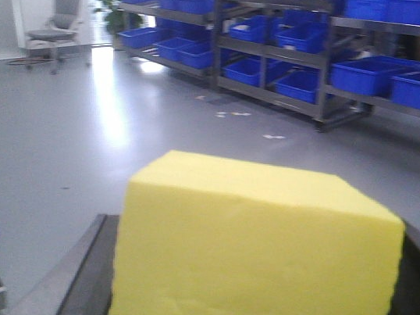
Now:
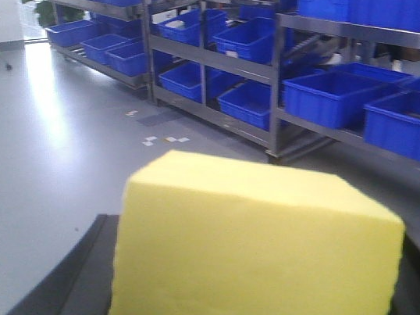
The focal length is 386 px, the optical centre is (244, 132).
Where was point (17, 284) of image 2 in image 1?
[30, 273]
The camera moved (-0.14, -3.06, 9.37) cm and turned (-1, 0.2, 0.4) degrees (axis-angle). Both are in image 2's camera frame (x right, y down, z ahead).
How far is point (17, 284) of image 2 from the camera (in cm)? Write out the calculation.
Match in image 1: (30, 273)
Lens distortion: small
Corrected for the turn = (30, 273) rotated by (1, -0.2, -0.4) degrees = (31, 267)
Disparity in y = 267 − 284 = -17 px
Pixels from centre = 267 − 132 = 135 px
Depth = (focal length × move down − pixels from centre × move ahead) / disparity = (386 × (-3.06) − 135 × 9.37) / (-17) = (-1181.16 − 1264.95) / (-17) = -2446.11 / (-17) = 143.9 cm
